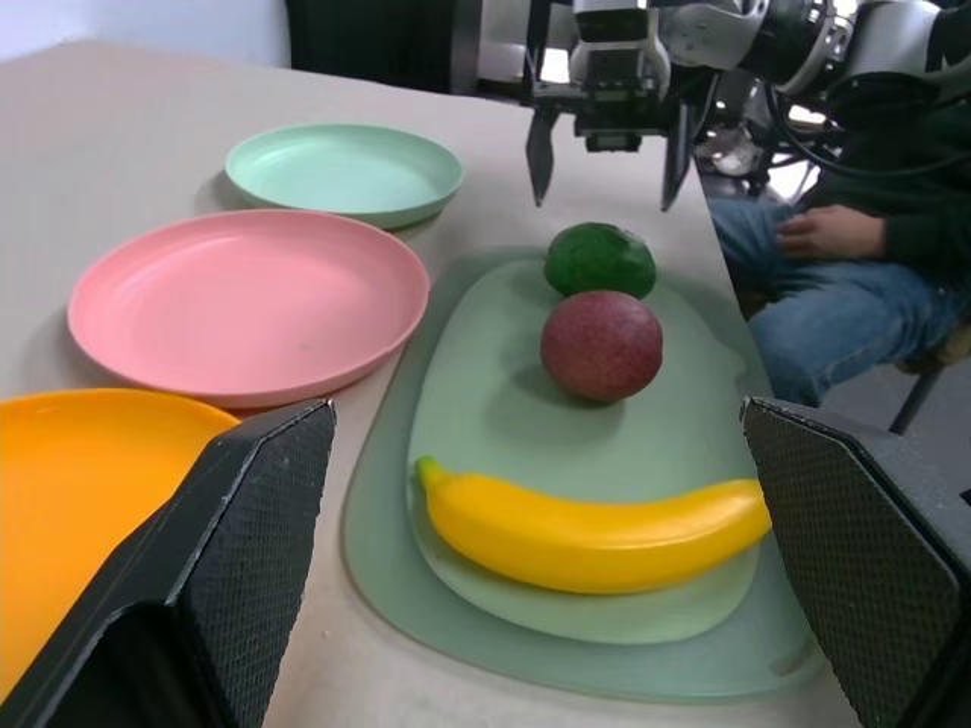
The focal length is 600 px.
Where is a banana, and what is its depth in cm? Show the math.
Position in the image: (531, 537)
Opposite edges: (432, 521), (754, 542)
Apparent span = sqrt((754 - 432)**2 + (542 - 521)**2) = 323 px
True span ~ 13.3 cm
Depth = focal length * true span / apparent span = 600 * 13.3 / 323 = 24.7 cm
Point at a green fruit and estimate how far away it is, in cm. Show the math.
Position in the image: (595, 257)
Opposite edges: (547, 259), (653, 261)
Apparent span = sqrt((653 - 547)**2 + (261 - 259)**2) = 106 px
True span ~ 7.0 cm
Depth = focal length * true span / apparent span = 600 * 7.0 / 106 = 39.6 cm
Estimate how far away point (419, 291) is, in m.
0.367
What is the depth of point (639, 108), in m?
0.369
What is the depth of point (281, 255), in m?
0.406
